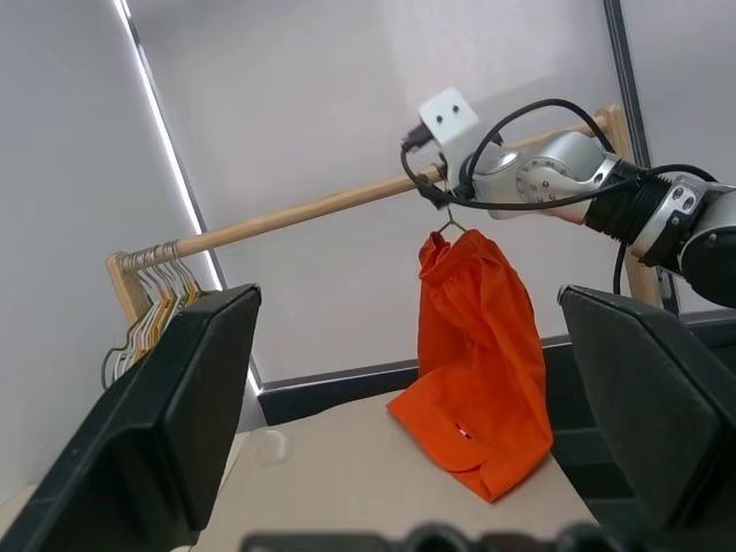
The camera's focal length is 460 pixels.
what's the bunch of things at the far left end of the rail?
empty wire hangers
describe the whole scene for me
A wooden clothes rail runs across the view with a bunch of empty hangers at its left end and an orange garment hanging further right, draping onto a beige surface. A silver and black robot arm with cables reaches in from the right near the hanging garment. Two dark gripper fingers frame the view, with pale panels behind.
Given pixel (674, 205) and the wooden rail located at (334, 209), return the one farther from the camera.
The wooden rail located at (334, 209).
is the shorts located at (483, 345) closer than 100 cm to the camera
Yes.
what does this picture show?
A gripper's view of an orange garment hanging from a wooden rail, with another robot arm reaching in by its hanger.
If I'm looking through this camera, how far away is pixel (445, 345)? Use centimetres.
66.4 cm.
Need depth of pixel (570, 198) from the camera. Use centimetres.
34.5 cm.
